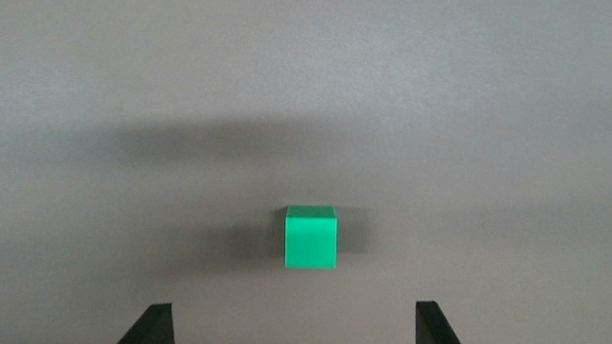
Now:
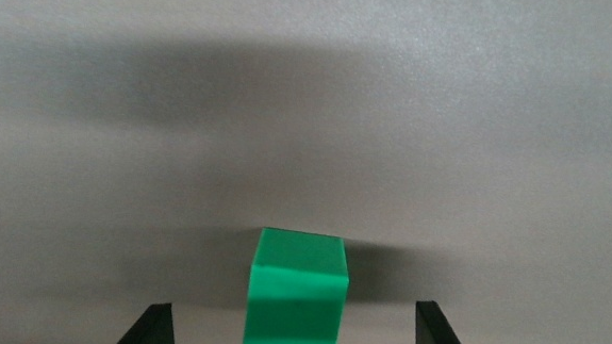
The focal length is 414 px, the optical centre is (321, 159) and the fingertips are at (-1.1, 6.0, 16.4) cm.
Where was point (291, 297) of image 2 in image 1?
[308, 232]
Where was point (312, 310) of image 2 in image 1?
[321, 239]
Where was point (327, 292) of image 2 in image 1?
[327, 228]
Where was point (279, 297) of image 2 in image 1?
[302, 232]
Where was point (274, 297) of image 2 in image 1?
[299, 232]
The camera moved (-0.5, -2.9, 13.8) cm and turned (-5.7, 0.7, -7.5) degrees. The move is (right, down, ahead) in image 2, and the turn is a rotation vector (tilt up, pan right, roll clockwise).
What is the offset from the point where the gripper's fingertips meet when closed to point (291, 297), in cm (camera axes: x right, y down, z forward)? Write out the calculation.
Same point in image 1: (308, 232)
Lens distortion: small
With the camera's turn undone = (308, 232) rotated by (5.7, -0.7, 7.5) degrees = (296, 188)
Disparity in y = 188 - 297 = -109 px
Pixels from centre = 188 - 159 = 29 px
Depth = (focal length × move down - pixels from centre × move ahead) / disparity = (414 × (-2.9) - 29 × 13.8) / (-109) = (-1200.6 - 400.2) / (-109) = -1600.8 / (-109) = 14.7 cm
Right of the camera = (x - centre x) × depth / focal length = (291 - 321) × 14.7 / 414 = -1.1 cm
Down from the camera = (y - centre y) × depth / focal length = (297 - 159) × 14.7 / 414 = 4.9 cm
Offset = (right, down, depth) - fingertips = (-1.1, 4.9, 14.7) - (-1.1, 6.0, 16.4) = (0.0, -1.1, -1.7) cm
Between the fingers? maybe
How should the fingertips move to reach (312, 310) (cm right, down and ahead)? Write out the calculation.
Same point in image 1: (321, 239)
Lens distortion: small
With the camera's turn undone = (321, 239) rotated by (5.7, -0.7, 7.5) degrees = (308, 196)
Disparity in y = 196 - 310 = -114 px
Pixels from centre = 196 - 159 = 37 px
Depth = (focal length × move down - pixels from centre × move ahead) / disparity = (414 × (-2.9) - 37 × 13.8) / (-114) = (-1200.6 - 510.6) / (-114) = -1711.2 / (-114) = 15.0 cm
Right of the camera = (x - centre x) × depth / focal length = (312 - 321) × 15.0 / 414 = -0.3 cm
Down from the camera = (y - centre y) × depth / focal length = (310 - 159) × 15.0 / 414 = 5.5 cm
Offset = (right, down, depth) - fingertips = (-0.3, 5.5, 15.0) - (-1.1, 6.0, 16.4) = (0.8, -0.5, -1.4) cm
Between the fingers? yes
